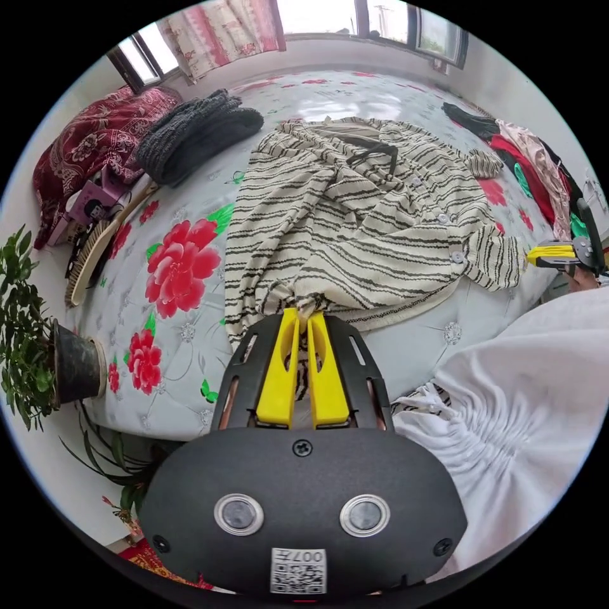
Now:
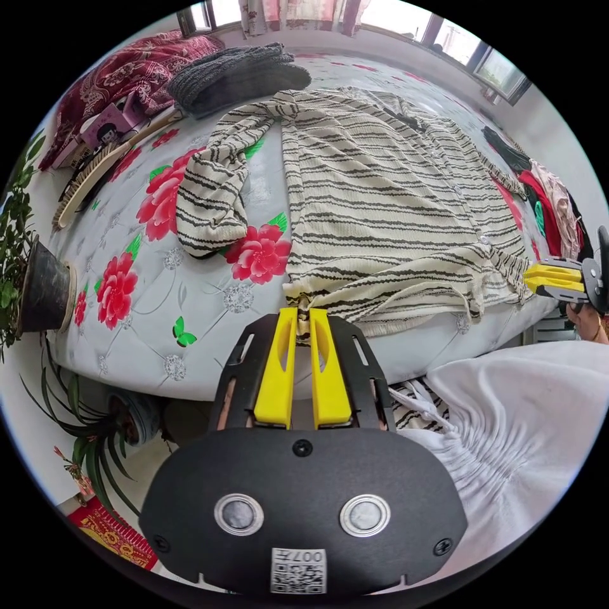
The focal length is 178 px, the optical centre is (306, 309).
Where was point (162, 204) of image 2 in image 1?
[164, 283]
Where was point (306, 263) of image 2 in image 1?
hidden
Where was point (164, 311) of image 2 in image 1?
[190, 376]
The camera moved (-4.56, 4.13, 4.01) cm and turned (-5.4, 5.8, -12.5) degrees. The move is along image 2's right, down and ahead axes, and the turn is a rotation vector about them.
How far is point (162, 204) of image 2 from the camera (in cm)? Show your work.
Same point in image 1: (164, 283)
Lens distortion: too large to triangulate
Depth by eye ≈ 22.4 cm
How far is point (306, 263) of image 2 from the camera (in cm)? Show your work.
Same point in image 1: hidden, so can't triangulate
Depth by eye ≈ 20.6 cm
